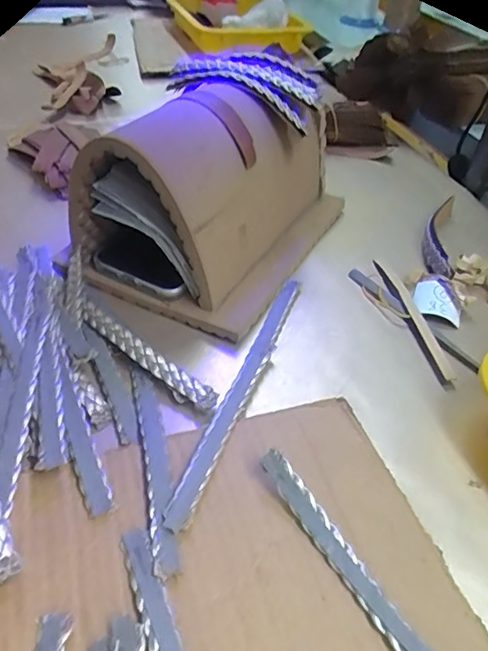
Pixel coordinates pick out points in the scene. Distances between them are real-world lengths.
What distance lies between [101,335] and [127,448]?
0.081 meters

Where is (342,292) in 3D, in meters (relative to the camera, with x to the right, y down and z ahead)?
(0.076, -0.026, 0.378)

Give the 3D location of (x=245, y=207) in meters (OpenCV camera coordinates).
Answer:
(0.001, -0.081, 0.338)

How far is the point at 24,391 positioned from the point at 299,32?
0.758 meters

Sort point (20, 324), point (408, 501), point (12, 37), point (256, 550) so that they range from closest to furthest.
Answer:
point (256, 550), point (408, 501), point (20, 324), point (12, 37)

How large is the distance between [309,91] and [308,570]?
320 mm

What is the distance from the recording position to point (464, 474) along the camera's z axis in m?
0.270

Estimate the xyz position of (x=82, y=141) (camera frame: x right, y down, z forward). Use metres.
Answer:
(-0.160, -0.182, 0.485)

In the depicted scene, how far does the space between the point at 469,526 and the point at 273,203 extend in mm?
249

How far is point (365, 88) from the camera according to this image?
62.7 centimetres

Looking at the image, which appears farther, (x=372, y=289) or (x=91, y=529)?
(x=372, y=289)

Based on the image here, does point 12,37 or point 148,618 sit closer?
point 148,618

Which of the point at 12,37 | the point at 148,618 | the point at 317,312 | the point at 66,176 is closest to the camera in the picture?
the point at 148,618

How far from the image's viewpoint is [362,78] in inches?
24.79

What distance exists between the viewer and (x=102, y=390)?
291mm

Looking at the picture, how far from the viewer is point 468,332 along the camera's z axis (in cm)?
35.6

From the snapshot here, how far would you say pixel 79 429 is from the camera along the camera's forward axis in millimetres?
255

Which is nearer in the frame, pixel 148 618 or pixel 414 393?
pixel 148 618

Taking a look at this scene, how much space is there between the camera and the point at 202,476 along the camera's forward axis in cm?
24.7

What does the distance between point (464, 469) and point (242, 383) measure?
0.133 meters

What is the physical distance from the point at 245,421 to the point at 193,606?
10.0cm

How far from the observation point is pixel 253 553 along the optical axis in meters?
0.230

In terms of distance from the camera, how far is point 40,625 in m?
0.201
